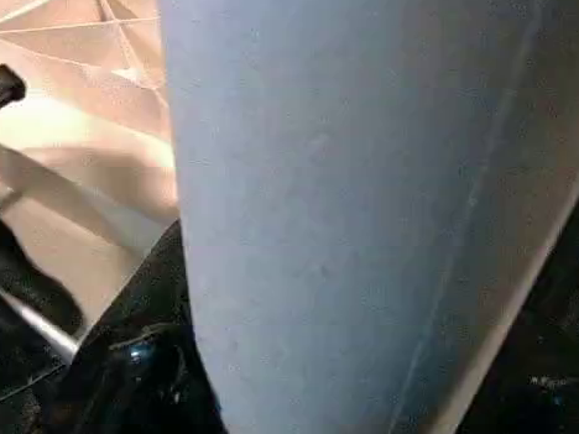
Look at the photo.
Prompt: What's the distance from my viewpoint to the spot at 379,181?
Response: 48 millimetres

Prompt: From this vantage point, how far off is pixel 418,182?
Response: 48 millimetres

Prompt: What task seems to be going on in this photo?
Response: The task isn't clear, as a big plain surface blocks most of the close-up view.

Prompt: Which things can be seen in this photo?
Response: A large smooth panel-like surface, shiny black material, and a pale, brightly lit area with thin crossing lines are in view.

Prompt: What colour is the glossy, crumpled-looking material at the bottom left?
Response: Black

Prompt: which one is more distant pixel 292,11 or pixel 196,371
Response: pixel 196,371

